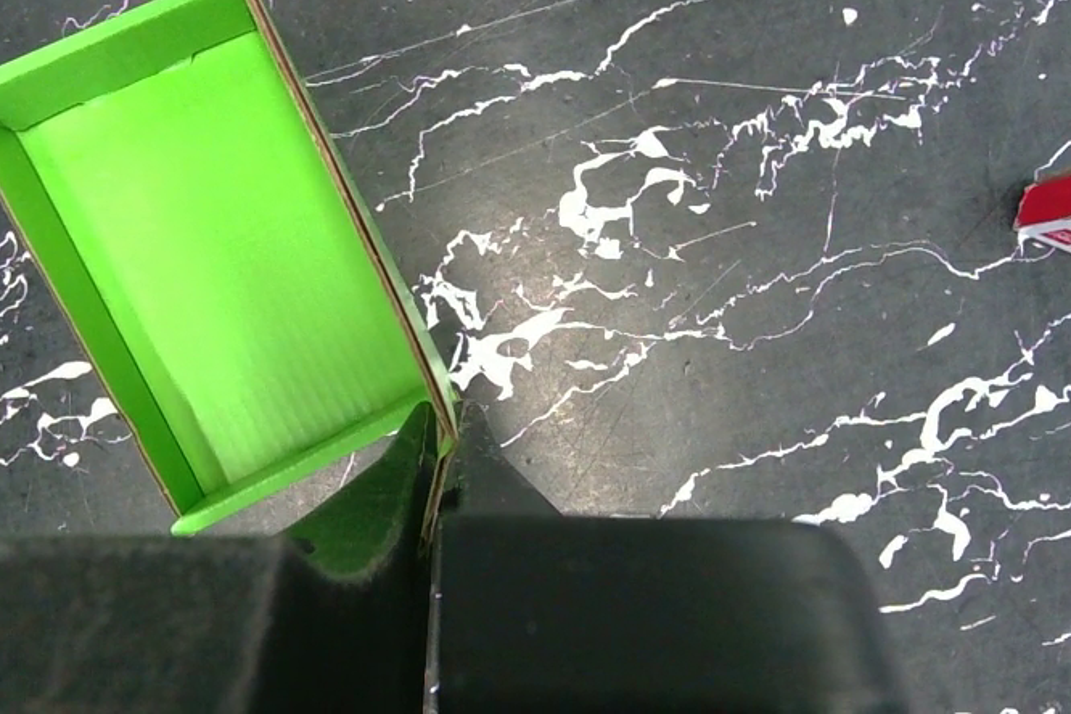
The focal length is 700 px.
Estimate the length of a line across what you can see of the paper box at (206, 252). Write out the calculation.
Real size: about 12.9 cm
Edge pixels: (93, 28), (316, 467)
Size in pixels = sqrt((316 - 93)^2 + (467 - 28)^2) = 492 px
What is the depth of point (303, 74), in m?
0.208
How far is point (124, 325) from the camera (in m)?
0.202
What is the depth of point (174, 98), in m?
0.205
